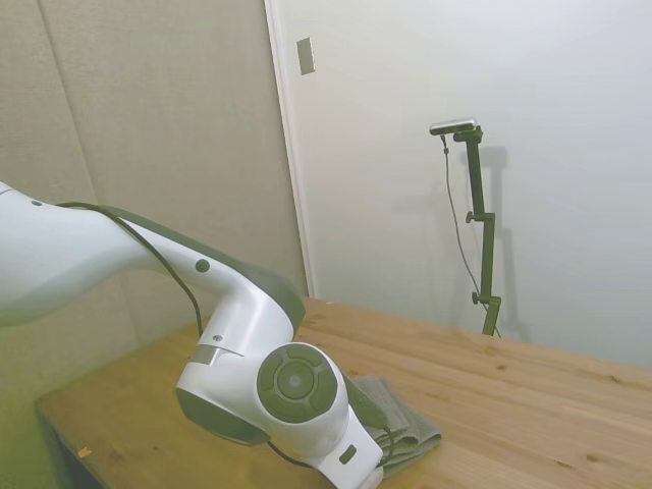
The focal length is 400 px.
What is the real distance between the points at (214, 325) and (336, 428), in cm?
16.4
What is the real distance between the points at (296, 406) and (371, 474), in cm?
19.4
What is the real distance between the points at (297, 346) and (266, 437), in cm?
10.7
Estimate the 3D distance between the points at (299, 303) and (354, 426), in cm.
15.5
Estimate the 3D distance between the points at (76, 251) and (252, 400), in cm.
19.6
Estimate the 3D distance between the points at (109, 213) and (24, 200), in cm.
6.5
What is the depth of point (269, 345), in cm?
42.1
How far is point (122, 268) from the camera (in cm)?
37.7
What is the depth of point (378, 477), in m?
0.47
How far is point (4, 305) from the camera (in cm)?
30.2
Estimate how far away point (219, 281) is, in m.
0.43
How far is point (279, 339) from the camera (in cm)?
43.3
